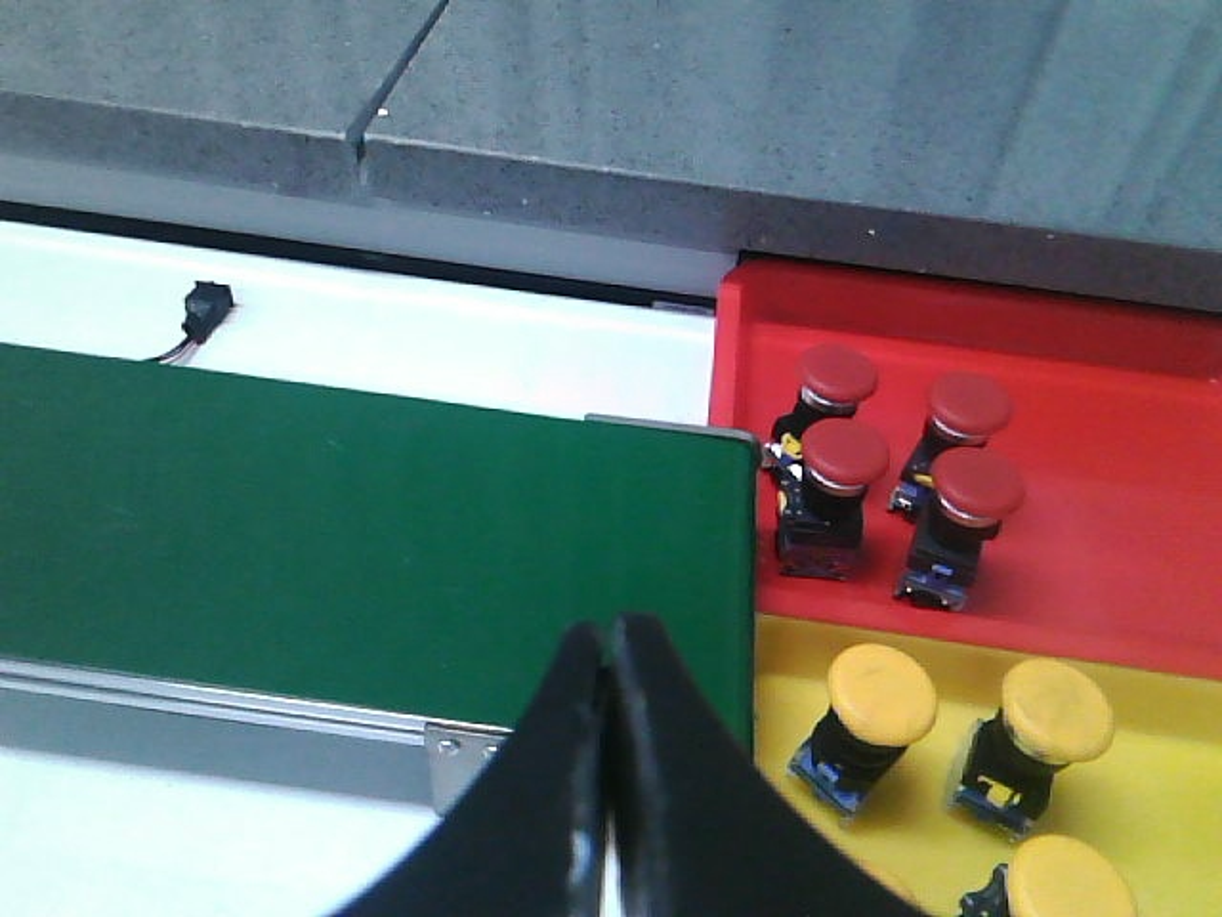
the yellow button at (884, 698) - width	1.4 inches
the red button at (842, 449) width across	1.4 inches
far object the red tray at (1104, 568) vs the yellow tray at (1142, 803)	the red tray
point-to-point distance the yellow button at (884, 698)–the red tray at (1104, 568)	8.0 inches
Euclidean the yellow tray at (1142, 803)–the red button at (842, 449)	7.2 inches
